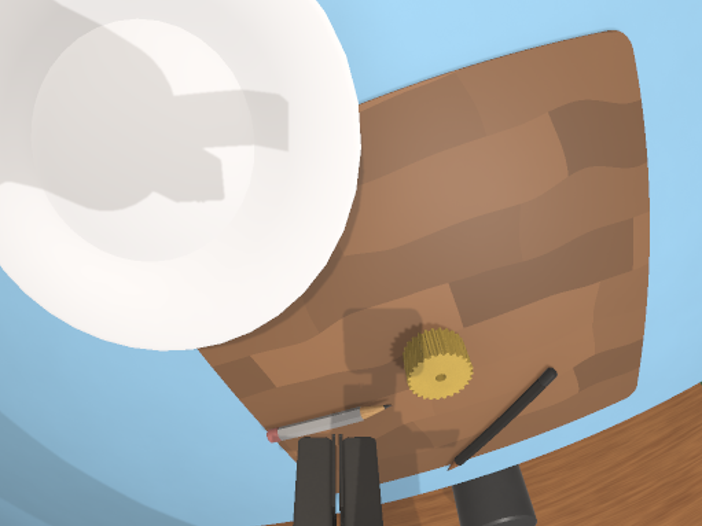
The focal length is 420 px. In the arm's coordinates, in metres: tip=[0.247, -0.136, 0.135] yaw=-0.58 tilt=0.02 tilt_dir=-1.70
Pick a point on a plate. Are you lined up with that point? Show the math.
Plate: at (157, 142)
Spot straight below the gripper: (334, 249)
Gap right in the image ≈ -0.087 m
Gap up in the image ≈ 0.063 m
Image right, in the arm's axes = (cos(yaw), sin(yaw)) = (cos(-0.58), sin(-0.58)) = (0.836, -0.548)
Image up, in the arm's axes = (-sin(yaw), cos(yaw)) = (0.548, 0.836)
Move = gap right × image right + gap up × image up = -0.087 × (0.836, -0.548) + 0.063 × (0.548, 0.836) = (-0.038, 0.100) m
Goal = tip + move = (0.247, -0.136) + (-0.038, 0.100) = (0.209, -0.036) m
Length of the move = √((-0.038)² + 0.100²) = 0.107 m
Lined up (within 0.02 m)? 0.107 ≥ 0.02, so no
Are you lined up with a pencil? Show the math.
Pencil: at (323, 423)
Spot straight below the gripper: (334, 249)
Gap right in the image ≈ -0.009 m
Gap up in the image ≈ -0.134 m
Image right, in the arm's axes = (cos(yaw), sin(yaw)) = (cos(-0.58), sin(-0.58)) = (0.836, -0.548)
Image up, in the arm's axes = (-sin(yaw), cos(yaw)) = (0.548, 0.836)
Move = gap right × image right + gap up × image up = -0.009 × (0.836, -0.548) + (-0.134) × (0.548, 0.836) = (-0.081, -0.107) m
Goal = tip + move = (0.247, -0.136) + (-0.081, -0.107) = (0.166, -0.243) m
Length of the move = √((-0.081)² + (-0.107)²) = 0.134 m
Lined up (within 0.02 m)? 0.134 ≥ 0.02, so no
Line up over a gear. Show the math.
Gear: at (437, 364)
Spot straight below the gripper: (334, 249)
Gap right in the image ≈ 0.059 m
Gap up in the image ≈ -0.063 m
Image right, in the arm's axes = (cos(yaw), sin(yaw)) = (cos(-0.58), sin(-0.58)) = (0.836, -0.548)
Image up, in the arm's axes = (-sin(yaw), cos(yaw)) = (0.548, 0.836)
Move = gap right × image right + gap up × image up = 0.059 × (0.836, -0.548) + (-0.063) × (0.548, 0.836) = (0.015, -0.085) m
Goal = tip + move = (0.247, -0.136) + (0.015, -0.085) = (0.262, -0.221) m
Length of the move = √(0.015² + (-0.085)²) = 0.086 m
Lined up to begin with (within 0.02 m)? 0.086 ≥ 0.02, so no
